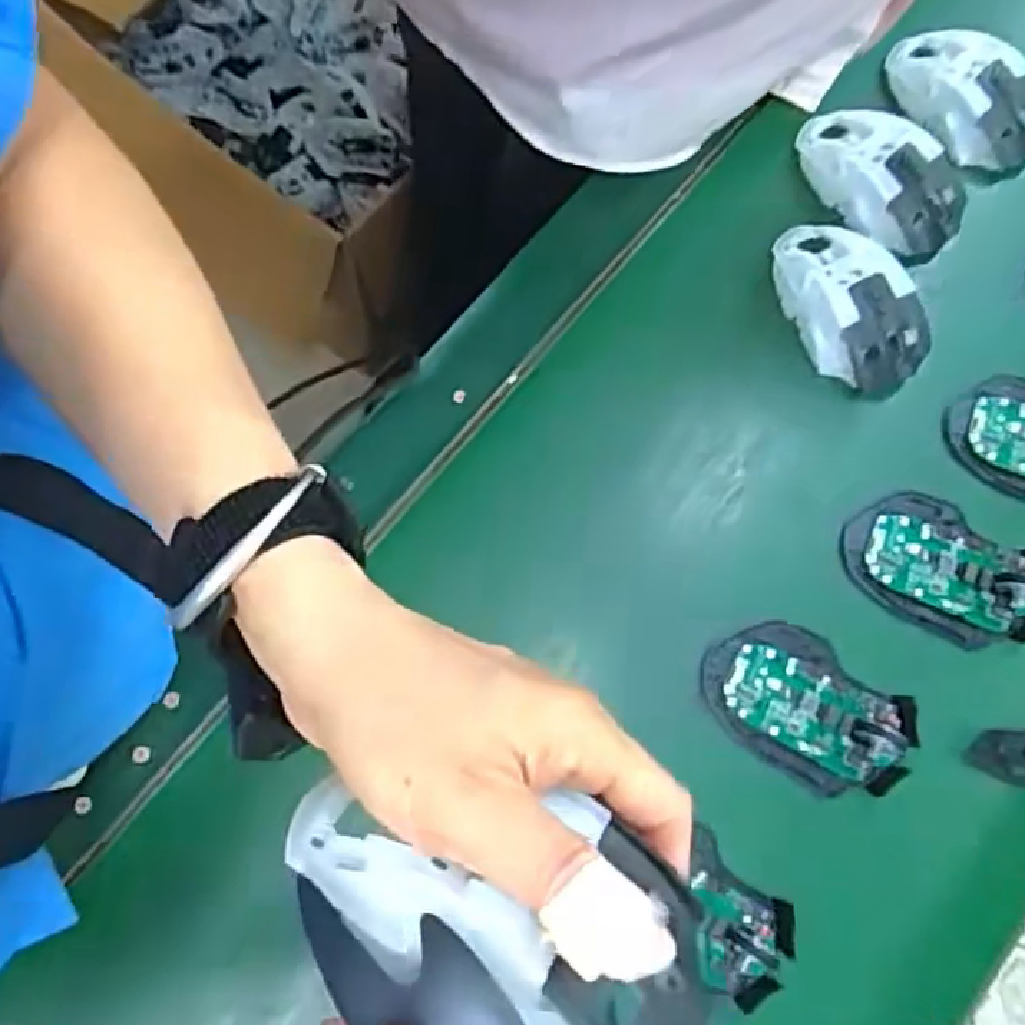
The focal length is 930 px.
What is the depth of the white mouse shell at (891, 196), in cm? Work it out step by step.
Endpoints: (814, 115), (952, 240)
Actual size ≈ 12.0 cm
Size in pixels = √((952 - 814)² + (240 - 115)²) = 186 px
Distance = focal length · actual size / size in pixels = 930 · 12.0 / 186 = 60.0 cm
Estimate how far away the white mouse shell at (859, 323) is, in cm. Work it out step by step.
Endpoints: (799, 225), (893, 395)
Actual size ≈ 11.9 cm
Size in pixels = √((893 - 799)² + (395 - 225)²) = 194 px
Distance = focal length · actual size / size in pixels = 930 · 11.9 / 194 = 57.0 cm
